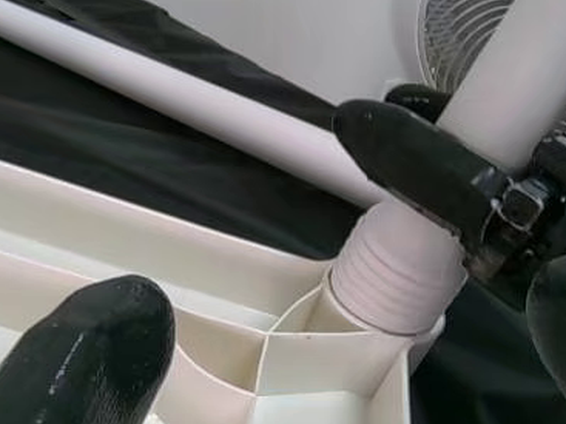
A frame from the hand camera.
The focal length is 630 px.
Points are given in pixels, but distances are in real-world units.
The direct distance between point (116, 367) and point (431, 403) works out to 21.7 cm.
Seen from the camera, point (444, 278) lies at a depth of 22.9 cm.
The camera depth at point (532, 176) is 20.3 cm.
